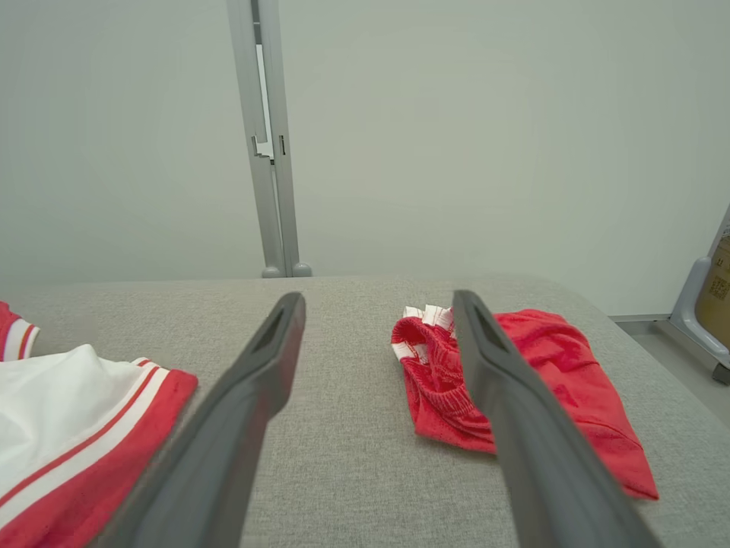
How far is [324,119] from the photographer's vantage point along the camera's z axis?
609 millimetres

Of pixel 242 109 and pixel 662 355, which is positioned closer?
pixel 242 109

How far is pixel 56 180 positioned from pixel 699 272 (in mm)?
1280

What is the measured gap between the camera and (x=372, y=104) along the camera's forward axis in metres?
0.605

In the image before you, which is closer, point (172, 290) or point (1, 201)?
point (172, 290)

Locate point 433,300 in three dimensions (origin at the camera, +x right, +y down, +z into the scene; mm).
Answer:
(74, 28, 404)

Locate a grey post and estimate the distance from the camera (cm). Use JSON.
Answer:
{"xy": [282, 188], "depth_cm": 65.8}

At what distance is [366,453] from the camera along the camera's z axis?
233mm

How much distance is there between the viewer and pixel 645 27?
1.870 ft

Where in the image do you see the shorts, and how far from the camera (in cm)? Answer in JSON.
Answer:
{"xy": [577, 379], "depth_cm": 26.6}

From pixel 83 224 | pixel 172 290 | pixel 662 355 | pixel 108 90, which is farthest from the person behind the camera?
pixel 662 355

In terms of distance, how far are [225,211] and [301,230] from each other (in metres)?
0.136

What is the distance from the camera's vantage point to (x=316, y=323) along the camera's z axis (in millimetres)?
352

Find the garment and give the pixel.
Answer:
[32, 412]

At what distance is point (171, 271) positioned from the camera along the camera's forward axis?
27.50 inches

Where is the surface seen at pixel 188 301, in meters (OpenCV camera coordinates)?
(-0.183, 0.029, 0.388)

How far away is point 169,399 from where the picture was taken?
250 millimetres

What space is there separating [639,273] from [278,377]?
37.57 inches

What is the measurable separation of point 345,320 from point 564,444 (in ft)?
0.980

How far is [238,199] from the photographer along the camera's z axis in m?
0.650
